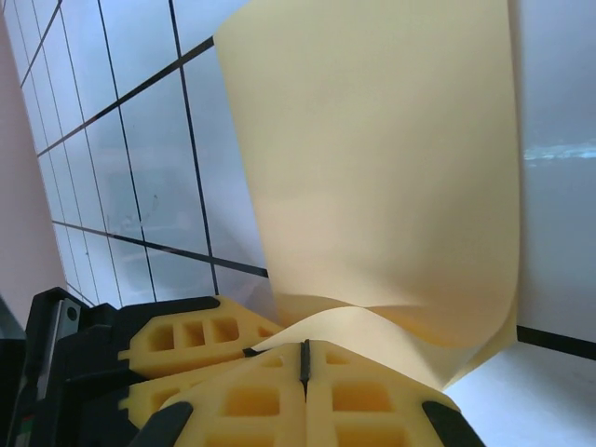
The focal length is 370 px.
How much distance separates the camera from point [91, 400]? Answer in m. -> 0.124
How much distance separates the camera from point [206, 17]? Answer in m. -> 0.154
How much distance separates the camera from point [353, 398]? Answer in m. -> 0.071
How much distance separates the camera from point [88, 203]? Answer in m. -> 0.376
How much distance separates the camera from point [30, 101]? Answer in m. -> 0.508
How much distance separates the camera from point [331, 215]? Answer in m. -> 0.123
